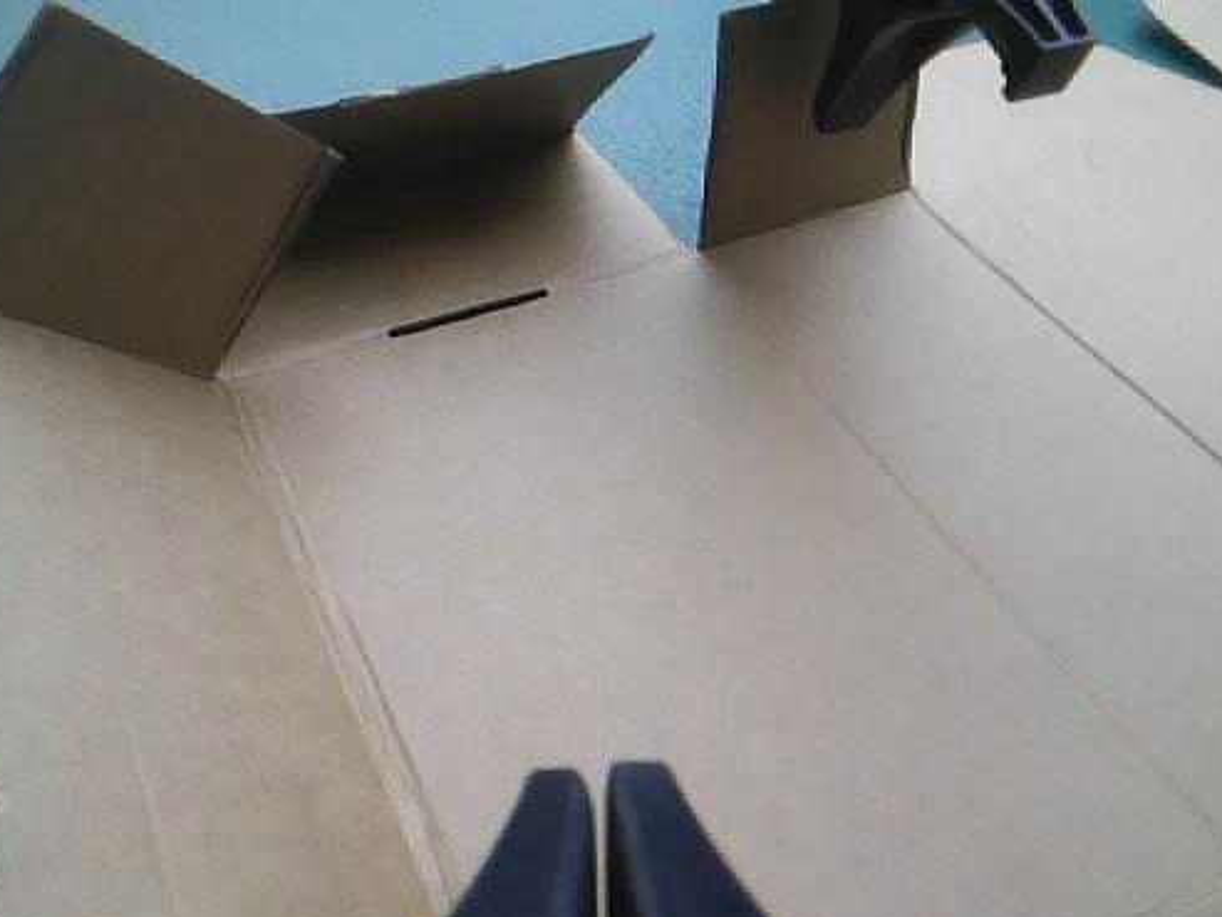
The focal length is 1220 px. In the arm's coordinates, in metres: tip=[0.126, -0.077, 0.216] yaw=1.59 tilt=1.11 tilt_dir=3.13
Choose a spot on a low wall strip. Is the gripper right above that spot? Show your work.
Low wall strip: pixel (459, 110)
Where the gripper would land: below the image
Offset right in the image: about -0.036 m
Offset up in the image: about 0.360 m
Image right, in the arm's axes = (cos(yaw), sin(yaw)) = (cos(1.59), sin(1.59)) = (-0.019, 1.000)
Image up, in the arm's axes = (-sin(yaw), cos(yaw)) = (-1.000, -0.019)
Move = offset right * image right + offset up * image up = -0.036 * (-0.019, 1.000) + 0.360 * (-1.000, -0.019) = (-0.359, -0.043) m
New position = tip + move = (0.126, -0.077) + (-0.359, -0.043) = (-0.233, -0.120) m
Distance to move = sqrt((-0.359)^2 + (-0.043)^2) = 0.362 m
Lined up (within 0.02 m)? 0.362 >= 0.02, so no
